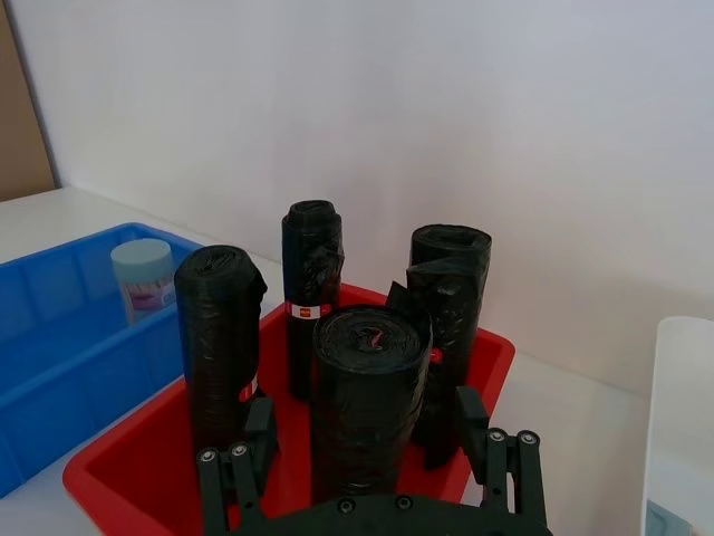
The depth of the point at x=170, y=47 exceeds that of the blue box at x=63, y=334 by 10.6cm.
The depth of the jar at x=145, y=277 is 38.2cm.
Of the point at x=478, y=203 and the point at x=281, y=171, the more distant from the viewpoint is the point at x=281, y=171.
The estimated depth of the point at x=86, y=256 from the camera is 43.3cm.
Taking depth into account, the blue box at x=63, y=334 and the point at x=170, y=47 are 34.5cm apart.
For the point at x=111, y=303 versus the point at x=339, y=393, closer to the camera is the point at x=339, y=393.
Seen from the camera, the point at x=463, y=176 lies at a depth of 39.8cm.
